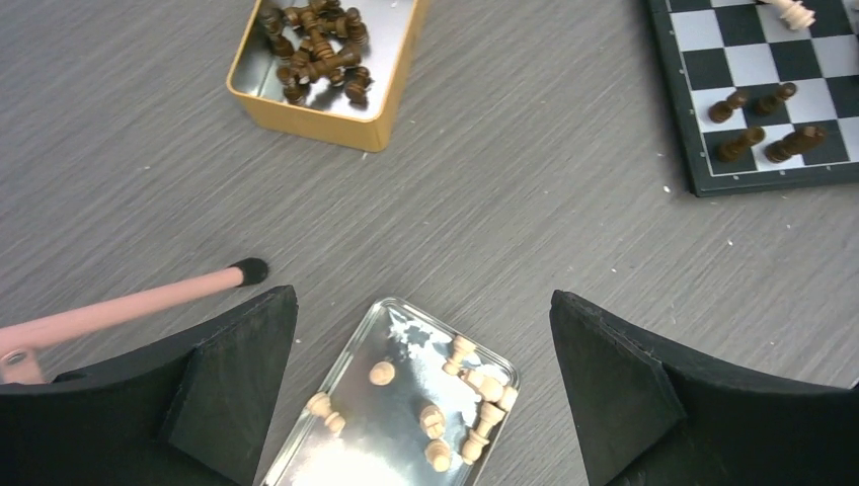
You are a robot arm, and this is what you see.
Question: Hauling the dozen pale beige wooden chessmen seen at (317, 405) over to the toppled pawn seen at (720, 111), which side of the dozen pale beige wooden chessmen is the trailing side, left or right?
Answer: Left

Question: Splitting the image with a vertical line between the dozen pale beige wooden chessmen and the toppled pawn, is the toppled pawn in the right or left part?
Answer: Right

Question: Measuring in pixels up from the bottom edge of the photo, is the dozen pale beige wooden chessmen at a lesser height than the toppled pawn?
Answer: Yes

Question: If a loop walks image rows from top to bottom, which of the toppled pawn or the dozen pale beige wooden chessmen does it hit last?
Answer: The dozen pale beige wooden chessmen

